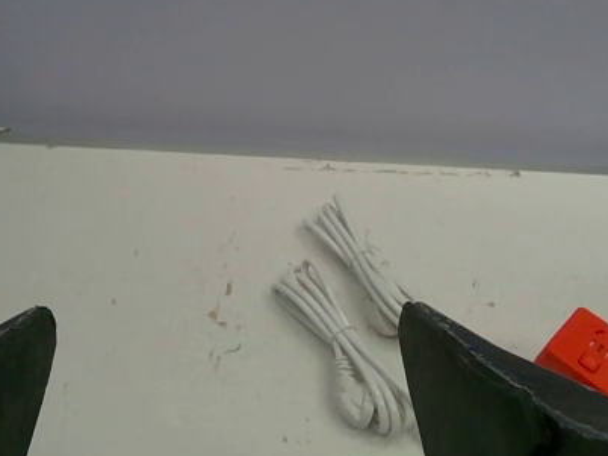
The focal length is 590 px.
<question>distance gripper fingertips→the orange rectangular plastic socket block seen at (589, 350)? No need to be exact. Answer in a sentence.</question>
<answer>The orange rectangular plastic socket block seen at (589, 350) sits 38 cm from the gripper's fingertips.</answer>
